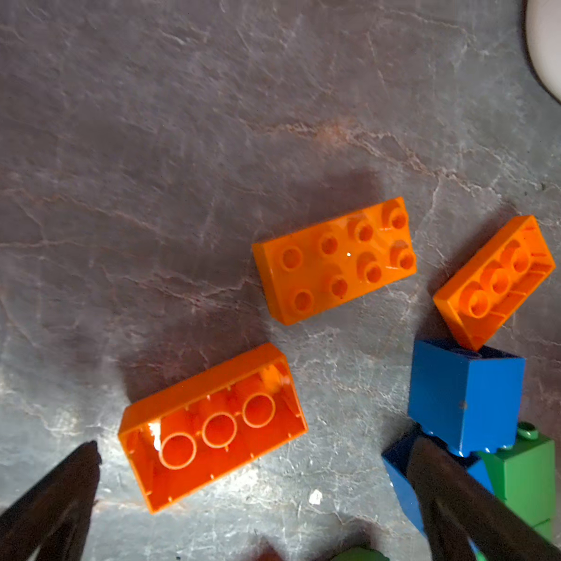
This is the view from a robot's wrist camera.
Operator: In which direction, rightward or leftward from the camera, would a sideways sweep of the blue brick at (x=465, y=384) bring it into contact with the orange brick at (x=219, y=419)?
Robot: Leftward
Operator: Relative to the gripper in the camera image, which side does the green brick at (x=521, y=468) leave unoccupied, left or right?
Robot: Left
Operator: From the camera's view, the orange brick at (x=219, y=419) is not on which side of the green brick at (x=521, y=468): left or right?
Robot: Right
